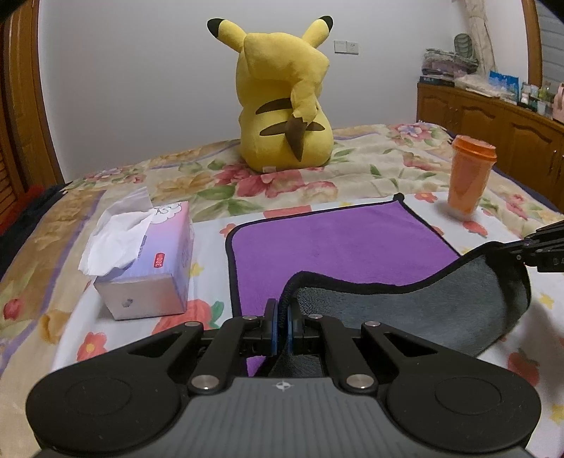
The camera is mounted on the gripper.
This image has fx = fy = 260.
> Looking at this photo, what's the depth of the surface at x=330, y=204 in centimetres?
42.2
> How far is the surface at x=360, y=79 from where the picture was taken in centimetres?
141.0
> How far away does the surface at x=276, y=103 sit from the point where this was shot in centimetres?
53.2
